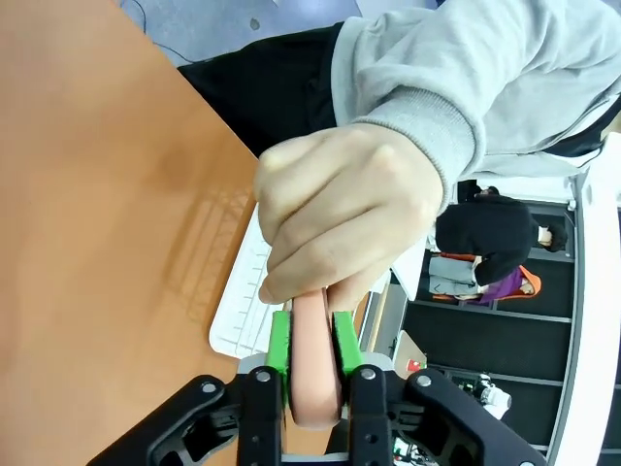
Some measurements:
1. Please compare the surface at column 54, row 21 and the surface at column 310, row 146 and say which is nearer to the camera. Return JSON.
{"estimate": "surface at column 310, row 146"}
2. Can you measure the surface at column 119, row 385 to the surface at column 54, row 21 (millimetres)? Return JSON.
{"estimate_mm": 445}
3. Hey, which is nearer the camera, the surface at column 41, row 119 or the surface at column 527, row 430? Return JSON.
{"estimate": "surface at column 41, row 119"}
4. What is the depth value of the surface at column 359, row 212 (millimetres)? Return JSON.
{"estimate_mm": 185}
5. Quick one: the surface at column 119, row 385 or the surface at column 212, row 426, which is farther out from the camera? Return JSON.
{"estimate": "surface at column 119, row 385"}
6. Distance between the surface at column 212, row 426 and the surface at column 41, row 119 please
Measure in millimetres. Return JSON.
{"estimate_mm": 357}
7. What's the spatial distance between the surface at column 359, row 212 and the surface at column 310, row 146 (millimetres)? Return JSON.
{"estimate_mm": 48}
